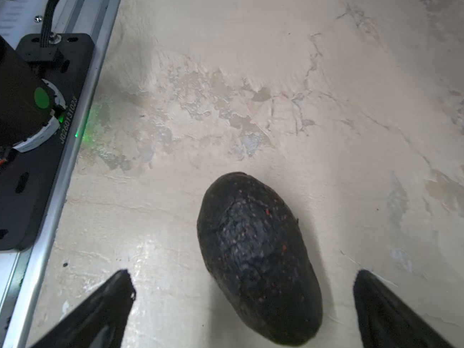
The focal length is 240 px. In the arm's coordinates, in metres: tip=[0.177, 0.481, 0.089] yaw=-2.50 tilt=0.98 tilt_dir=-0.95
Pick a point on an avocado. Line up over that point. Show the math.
Avocado: at (252, 235)
Going straight down, the gripper lands at: (239, 289)
Gap right in the image ≈ 0.007 m
Gap up in the image ≈ 0.021 m
Image right, in the arm's axes = (cos(yaw), sin(yaw)) = (cos(-2.50), sin(-2.50)) = (-0.801, -0.598)
Image up, in the arm's axes = (-sin(yaw), cos(yaw)) = (0.598, -0.801)
Move = gap right × image right + gap up × image up = 0.007 × (-0.801, -0.598) + 0.021 × (0.598, -0.801) = (0.007, -0.021) m
New position = tip + move = (0.177, 0.481) + (0.007, -0.021) = (0.184, 0.460) m
Distance to move = √(0.007² + (-0.021)²) = 0.022 m
Lined up to begin with (within 0.02 m)? 0.022 ≥ 0.02, so no
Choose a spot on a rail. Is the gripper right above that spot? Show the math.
Rail: at (63, 180)
Going straight down, the gripper lands at: (239, 289)
Gap right in the image ≈ -0.137 m
Gap up in the image ≈ 0.072 m
Image right, in the arm's axes = (cos(yaw), sin(yaw)) = (cos(-2.50), sin(-2.50)) = (-0.801, -0.598)
Image up, in the arm's axes = (-sin(yaw), cos(yaw)) = (0.598, -0.801)
Move = gap right × image right + gap up × image up = -0.137 × (-0.801, -0.598) + 0.072 × (0.598, -0.801) = (0.153, 0.024) m
New position = tip + move = (0.177, 0.481) + (0.153, 0.024) = (0.330, 0.505) m
Distance to move = √(0.153² + 0.024²) = 0.155 m
Lined up (within 0.02 m)? 0.155 ≥ 0.02, so no
